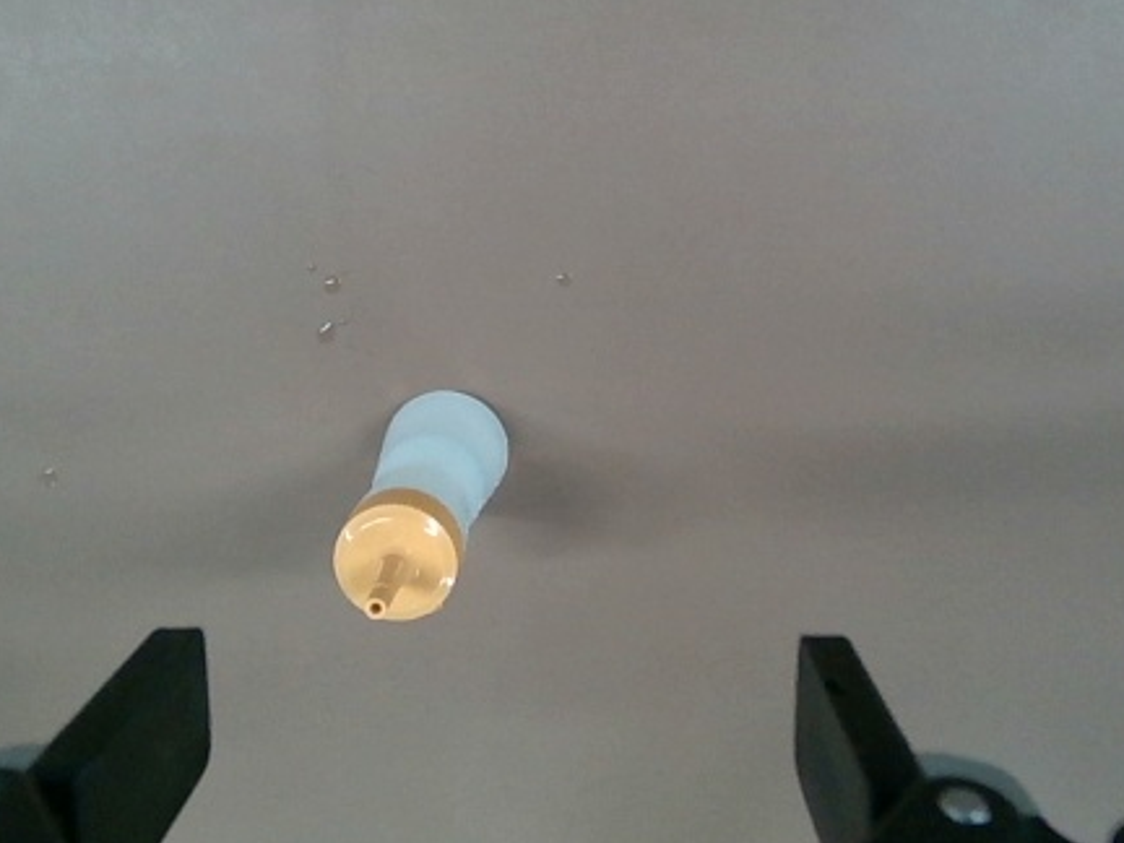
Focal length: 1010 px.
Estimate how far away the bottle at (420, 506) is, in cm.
44.4
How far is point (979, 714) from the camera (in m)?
0.601
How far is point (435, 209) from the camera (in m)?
0.560
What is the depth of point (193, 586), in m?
0.599
